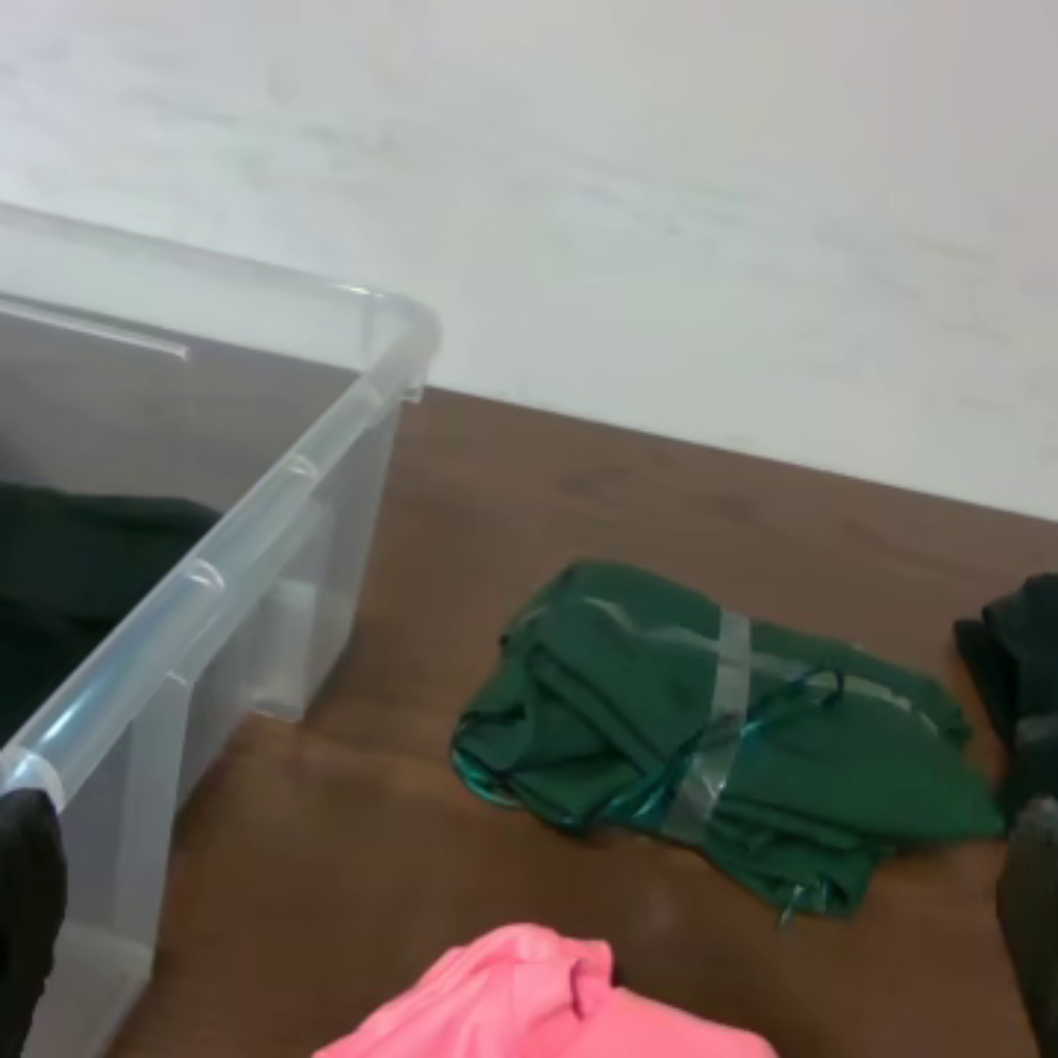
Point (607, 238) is 11.6 centimetres above the table.
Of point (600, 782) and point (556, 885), point (556, 885) is lower.
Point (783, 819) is 3.2 centimetres above the table.
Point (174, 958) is 0.0 centimetres above the table.
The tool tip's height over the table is 17.3 centimetres.
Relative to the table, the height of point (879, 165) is 18.7 centimetres.
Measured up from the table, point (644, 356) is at 5.0 centimetres.
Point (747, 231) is 13.7 centimetres above the table.
